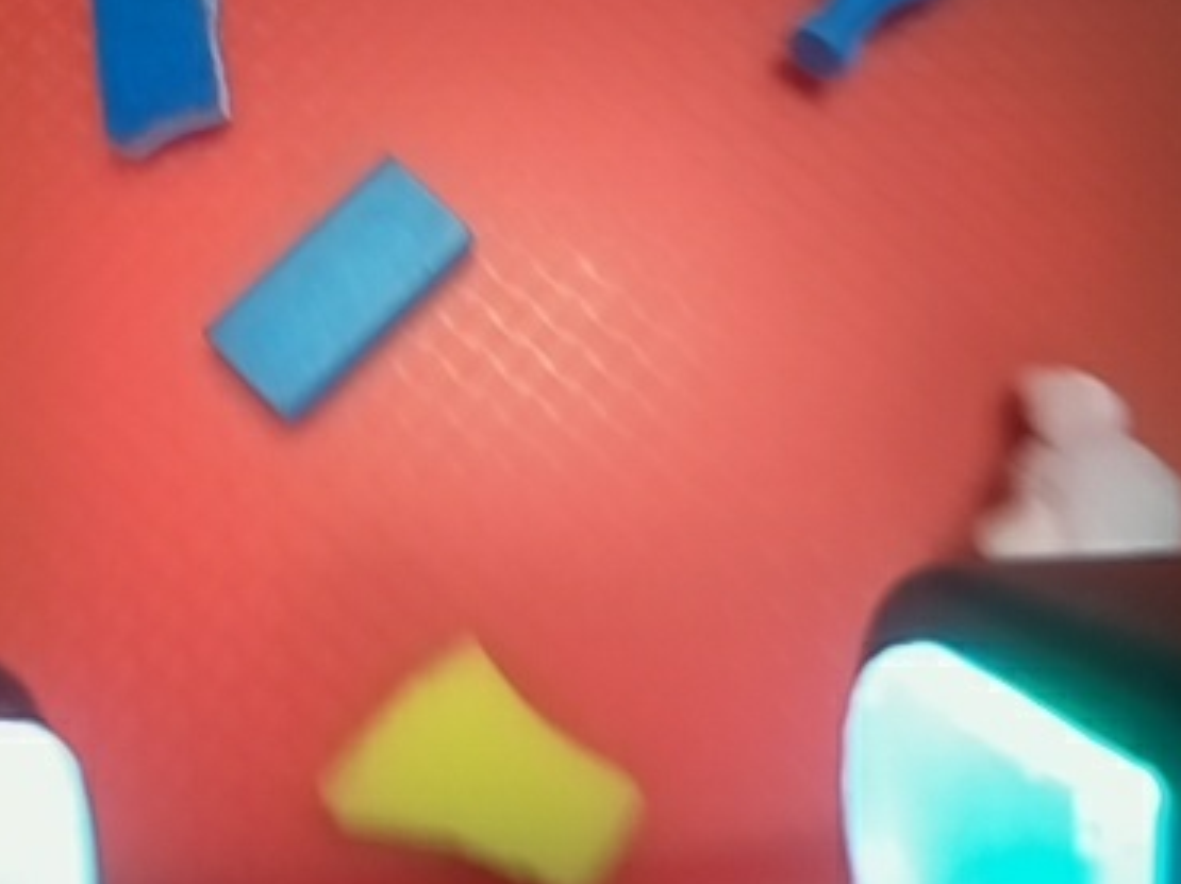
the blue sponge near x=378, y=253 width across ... 1 inch
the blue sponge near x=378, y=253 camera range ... 10 inches
